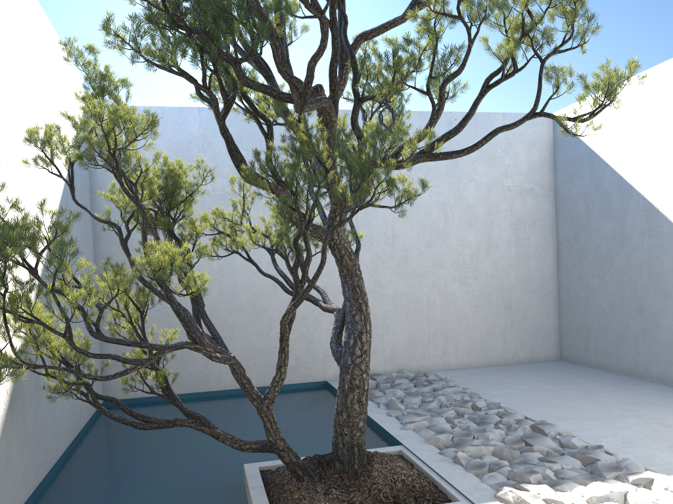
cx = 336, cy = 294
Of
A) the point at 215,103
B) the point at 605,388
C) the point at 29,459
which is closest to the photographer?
the point at 215,103

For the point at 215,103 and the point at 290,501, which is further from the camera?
the point at 290,501

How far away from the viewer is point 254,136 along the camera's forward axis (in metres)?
5.71

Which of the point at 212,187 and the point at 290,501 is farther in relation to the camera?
the point at 212,187

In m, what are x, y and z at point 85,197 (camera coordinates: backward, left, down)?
(-5.14, 2.22, -0.85)

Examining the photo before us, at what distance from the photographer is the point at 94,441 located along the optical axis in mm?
4274

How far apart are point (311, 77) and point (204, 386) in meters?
4.22

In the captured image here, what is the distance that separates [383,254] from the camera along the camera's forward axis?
6.05 meters

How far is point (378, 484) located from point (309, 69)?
1.94 meters

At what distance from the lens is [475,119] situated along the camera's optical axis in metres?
6.24

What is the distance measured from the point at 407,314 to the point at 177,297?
2.35 m

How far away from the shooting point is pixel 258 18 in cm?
200

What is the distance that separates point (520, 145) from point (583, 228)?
115cm

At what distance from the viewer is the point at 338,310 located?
3126 millimetres

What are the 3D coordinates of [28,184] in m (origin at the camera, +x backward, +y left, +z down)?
(-3.40, 1.80, -0.64)

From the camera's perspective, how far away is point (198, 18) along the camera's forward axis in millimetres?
2184

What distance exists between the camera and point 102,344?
545cm

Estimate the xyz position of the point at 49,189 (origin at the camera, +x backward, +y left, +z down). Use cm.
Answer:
(-388, 192, -70)

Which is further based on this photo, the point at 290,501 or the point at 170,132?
the point at 170,132

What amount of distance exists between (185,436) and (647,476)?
3024 mm

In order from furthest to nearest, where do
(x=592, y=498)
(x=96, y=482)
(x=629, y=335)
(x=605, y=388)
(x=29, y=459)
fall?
(x=629, y=335)
(x=605, y=388)
(x=96, y=482)
(x=29, y=459)
(x=592, y=498)

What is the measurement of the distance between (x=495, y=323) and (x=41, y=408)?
4574 millimetres

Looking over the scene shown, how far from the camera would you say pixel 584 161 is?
5962 mm
